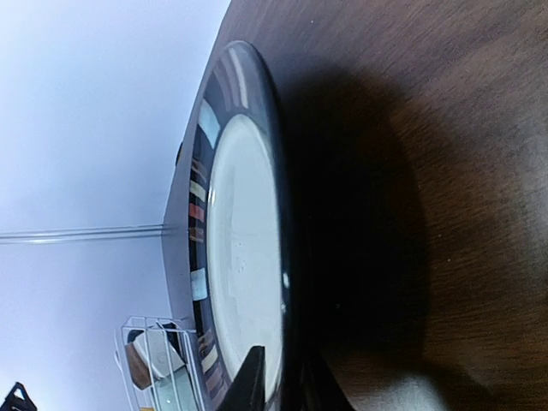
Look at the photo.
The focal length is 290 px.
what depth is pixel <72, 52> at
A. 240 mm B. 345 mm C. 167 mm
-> A
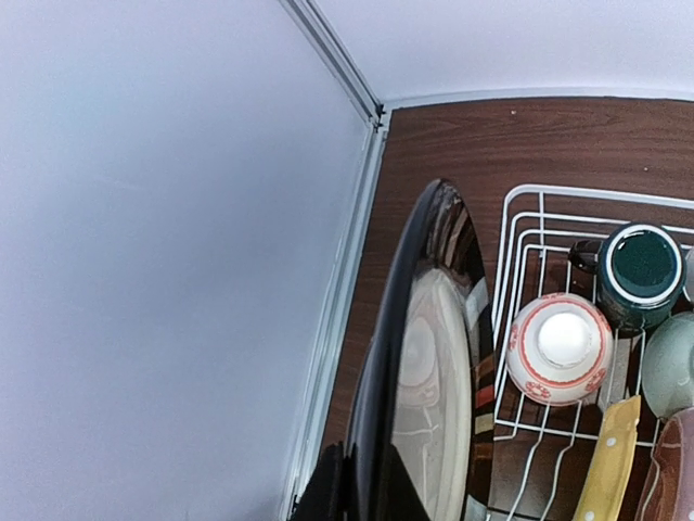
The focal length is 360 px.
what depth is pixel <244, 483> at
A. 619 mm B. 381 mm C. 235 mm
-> B
